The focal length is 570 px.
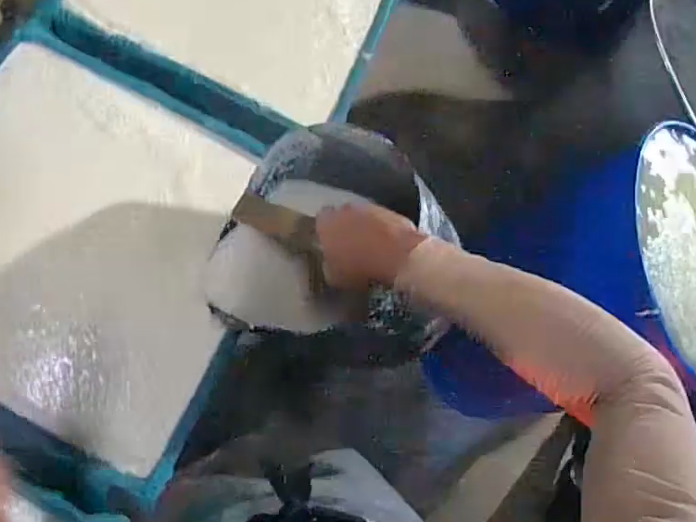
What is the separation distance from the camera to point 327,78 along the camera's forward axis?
2.931ft

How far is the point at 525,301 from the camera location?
43.8cm

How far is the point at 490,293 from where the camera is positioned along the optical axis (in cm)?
45.3

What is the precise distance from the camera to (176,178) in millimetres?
741

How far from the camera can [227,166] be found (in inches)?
30.05

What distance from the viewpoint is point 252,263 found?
0.693m
